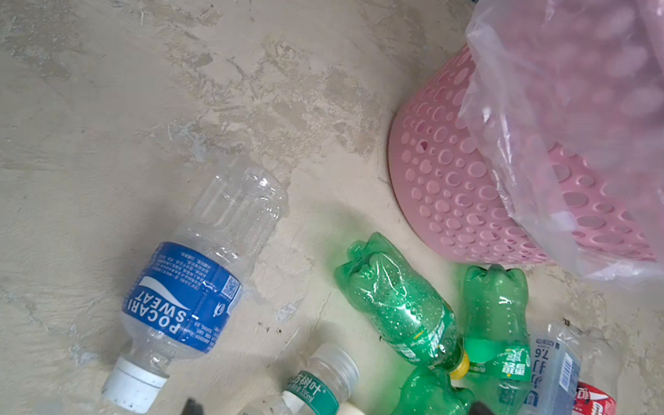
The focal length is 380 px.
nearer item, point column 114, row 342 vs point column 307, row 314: Point column 114, row 342
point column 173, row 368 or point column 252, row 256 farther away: Point column 252, row 256
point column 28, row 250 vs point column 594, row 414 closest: Point column 28, row 250
